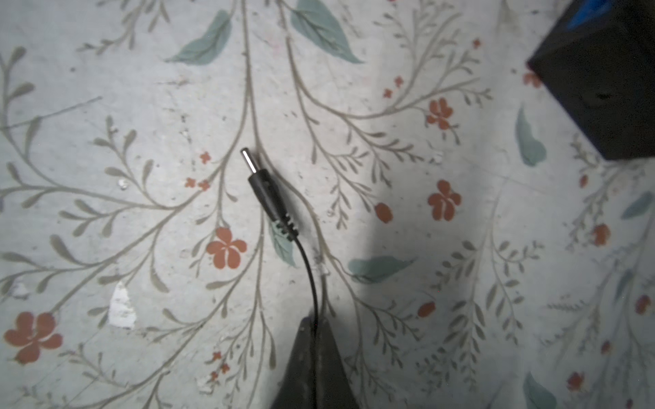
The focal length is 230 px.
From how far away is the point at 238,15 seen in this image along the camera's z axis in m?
0.08

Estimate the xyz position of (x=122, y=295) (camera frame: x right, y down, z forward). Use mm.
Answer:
(-74, 35, 88)

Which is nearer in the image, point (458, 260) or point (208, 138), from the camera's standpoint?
point (208, 138)

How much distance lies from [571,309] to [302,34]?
184 millimetres

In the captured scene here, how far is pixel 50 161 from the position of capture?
8.0 centimetres

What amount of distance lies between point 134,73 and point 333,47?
7.3 centimetres

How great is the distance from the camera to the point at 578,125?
11.0 centimetres

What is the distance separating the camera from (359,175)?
0.10 m

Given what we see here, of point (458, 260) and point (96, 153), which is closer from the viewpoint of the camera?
point (96, 153)

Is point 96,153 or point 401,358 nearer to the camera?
point 96,153

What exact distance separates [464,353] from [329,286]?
7.9cm

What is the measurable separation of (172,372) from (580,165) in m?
0.21

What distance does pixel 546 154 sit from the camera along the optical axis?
0.362 ft

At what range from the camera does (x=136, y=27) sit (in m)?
0.08

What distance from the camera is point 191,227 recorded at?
0.09 metres

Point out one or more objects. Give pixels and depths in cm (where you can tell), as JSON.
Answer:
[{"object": "switch", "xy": [602, 89]}, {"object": "plug", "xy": [270, 193], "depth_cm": 8.1}]

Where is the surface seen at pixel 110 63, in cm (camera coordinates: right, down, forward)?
(-7.1, -4.4, 8.0)

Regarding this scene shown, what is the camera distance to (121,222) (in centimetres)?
8.5
